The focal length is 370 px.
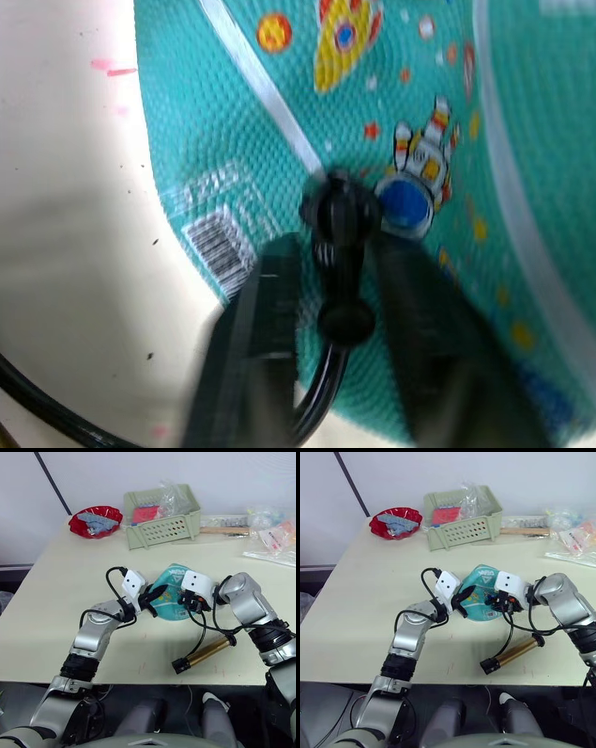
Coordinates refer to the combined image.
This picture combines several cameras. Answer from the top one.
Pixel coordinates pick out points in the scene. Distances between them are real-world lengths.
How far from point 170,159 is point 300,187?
0.04 meters

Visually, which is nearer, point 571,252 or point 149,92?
point 571,252

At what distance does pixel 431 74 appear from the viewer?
0.306 ft

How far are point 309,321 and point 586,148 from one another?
2.73 inches

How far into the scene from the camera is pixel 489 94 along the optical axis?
0.241 ft

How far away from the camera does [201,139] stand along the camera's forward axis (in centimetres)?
9.9

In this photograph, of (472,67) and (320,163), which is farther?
(320,163)

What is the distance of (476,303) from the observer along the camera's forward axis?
0.263 feet

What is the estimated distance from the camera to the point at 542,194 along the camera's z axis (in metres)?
0.07

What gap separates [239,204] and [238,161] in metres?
0.01

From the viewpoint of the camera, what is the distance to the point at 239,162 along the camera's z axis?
0.331 feet

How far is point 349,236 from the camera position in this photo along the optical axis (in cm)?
8.8

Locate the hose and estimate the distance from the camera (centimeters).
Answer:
[338,269], 9.0 centimeters

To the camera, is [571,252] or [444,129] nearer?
[571,252]

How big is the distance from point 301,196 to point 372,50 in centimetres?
4.3

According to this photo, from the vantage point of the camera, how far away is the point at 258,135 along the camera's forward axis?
0.325ft

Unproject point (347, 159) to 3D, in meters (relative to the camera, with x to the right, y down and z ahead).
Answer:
(0.014, -0.018, 0.102)

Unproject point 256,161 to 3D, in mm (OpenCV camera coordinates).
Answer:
(-11, -17, 101)
